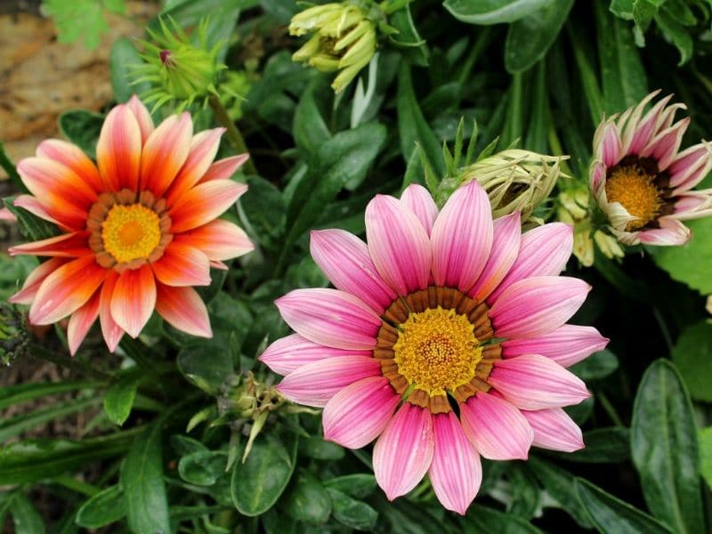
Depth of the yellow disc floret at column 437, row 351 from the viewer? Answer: Approximately 29.5 cm
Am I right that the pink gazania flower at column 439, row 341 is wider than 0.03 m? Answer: Yes
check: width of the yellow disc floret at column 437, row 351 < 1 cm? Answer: No
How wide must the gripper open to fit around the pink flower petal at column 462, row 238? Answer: Approximately 1.4 cm
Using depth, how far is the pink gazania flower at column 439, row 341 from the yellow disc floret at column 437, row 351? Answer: Approximately 0.3 cm
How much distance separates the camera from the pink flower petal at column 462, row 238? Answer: Approximately 27.8 cm
